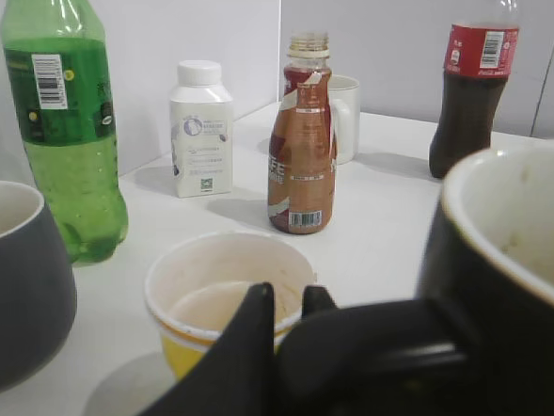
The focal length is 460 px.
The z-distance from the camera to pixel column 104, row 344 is 10.8 in.
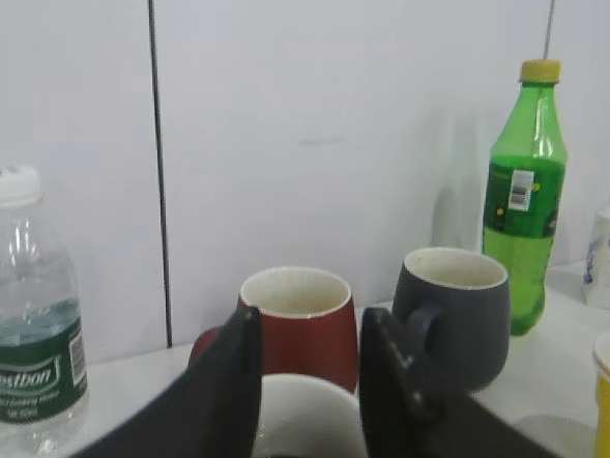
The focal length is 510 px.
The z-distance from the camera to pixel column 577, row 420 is 14.4 in.
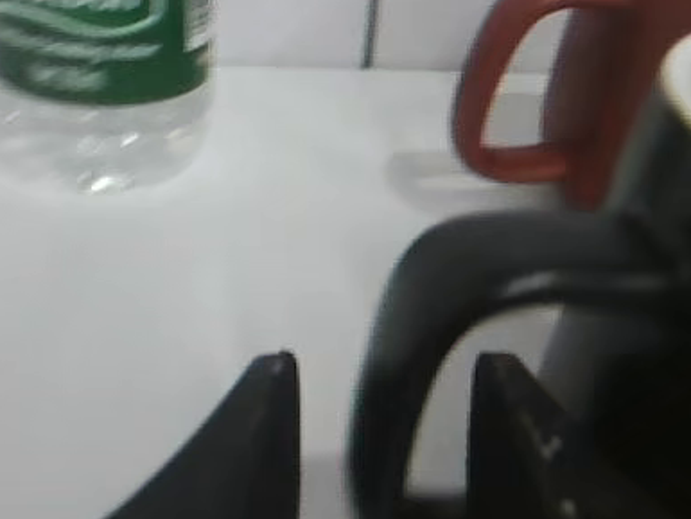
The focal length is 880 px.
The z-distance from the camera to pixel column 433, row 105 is 12.1 in.
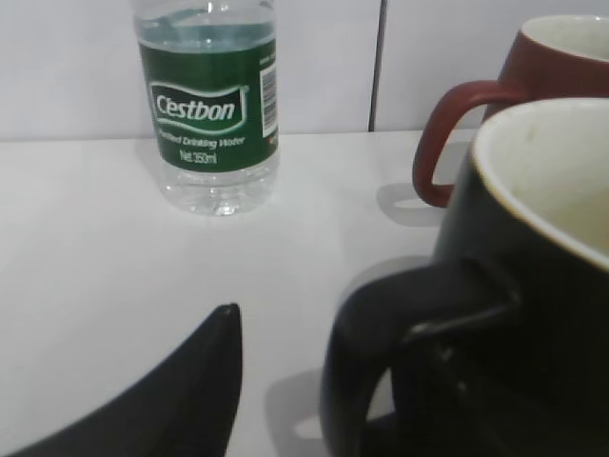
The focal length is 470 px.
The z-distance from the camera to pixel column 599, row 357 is 2.8 in.
